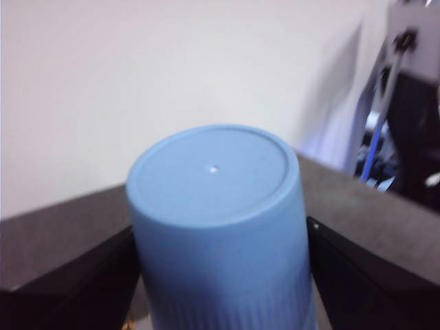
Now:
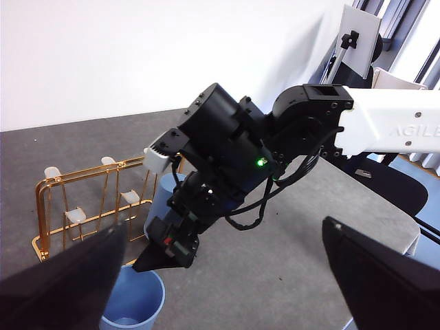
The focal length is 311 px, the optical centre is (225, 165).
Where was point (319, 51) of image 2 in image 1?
[366, 63]
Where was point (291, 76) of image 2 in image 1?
[336, 99]
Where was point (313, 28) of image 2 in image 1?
[354, 36]
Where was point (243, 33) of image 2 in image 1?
[264, 58]
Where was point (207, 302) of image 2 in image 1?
out of view
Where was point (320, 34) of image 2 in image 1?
[362, 42]
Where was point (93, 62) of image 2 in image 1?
[72, 127]
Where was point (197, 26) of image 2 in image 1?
[202, 60]
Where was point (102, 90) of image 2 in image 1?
[92, 159]
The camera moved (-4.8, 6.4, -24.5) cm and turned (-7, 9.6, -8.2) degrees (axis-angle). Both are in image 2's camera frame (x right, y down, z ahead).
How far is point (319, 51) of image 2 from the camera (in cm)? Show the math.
Same point in image 1: (366, 63)
Lens distortion: small
Without the rotation = (366, 63) rotated by (7, -9.6, 8.2) degrees = (327, 45)
Parallax in x = 327 - 319 = 8 px, too small to triangulate
Depth ~ 144.0 cm
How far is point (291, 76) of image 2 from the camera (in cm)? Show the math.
Same point in image 1: (336, 99)
Lens distortion: small
Without the rotation = (336, 99) rotated by (7, -9.6, 8.2) degrees = (293, 75)
Parallax in x = 293 - 291 = 2 px, too small to triangulate
Depth ~ 141.3 cm
